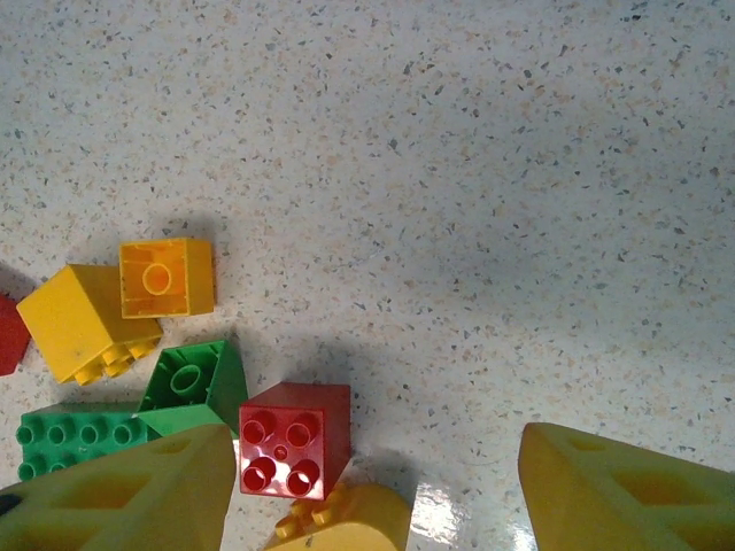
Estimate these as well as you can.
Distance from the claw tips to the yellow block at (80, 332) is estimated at 145 mm.
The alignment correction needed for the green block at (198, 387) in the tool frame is 70 mm left and 45 mm down.
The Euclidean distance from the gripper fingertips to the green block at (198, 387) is 111 mm.
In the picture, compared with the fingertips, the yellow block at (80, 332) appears higher.
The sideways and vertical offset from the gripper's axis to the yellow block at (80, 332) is 117 mm left and 25 mm down.
